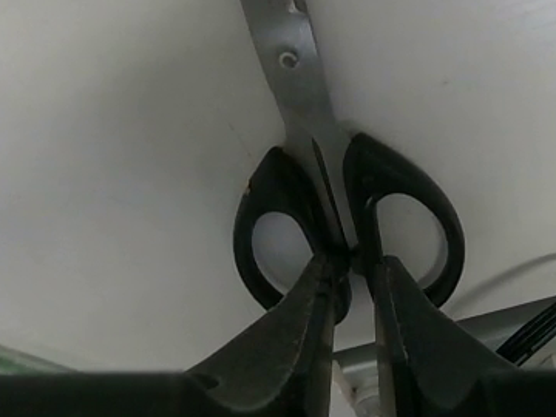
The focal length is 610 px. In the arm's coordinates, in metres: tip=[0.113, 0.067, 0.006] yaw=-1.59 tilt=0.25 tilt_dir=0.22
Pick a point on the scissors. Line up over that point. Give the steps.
Scissors: pixel (328, 178)
Going straight down, the gripper lands at: (355, 233)
Error right in the image ≈ -0.006 m
Error up in the image ≈ 0.020 m
Image right, in the arm's axes = (cos(yaw), sin(yaw)) = (cos(-1.59), sin(-1.59)) = (-0.019, -1.000)
Image up, in the arm's axes = (-sin(yaw), cos(yaw)) = (1.000, -0.019)
Move = error right · image right + error up · image up = -0.006 · (-0.019, -1.000) + 0.020 · (1.000, -0.019) = (0.020, 0.006) m
New position = tip + move = (0.113, 0.067) + (0.020, 0.006) = (0.133, 0.073) m
Length of the move = √(0.020² + 0.006²) = 0.021 m
Lined up to begin with (within 0.02 m)? 0.021 ≥ 0.02, so no
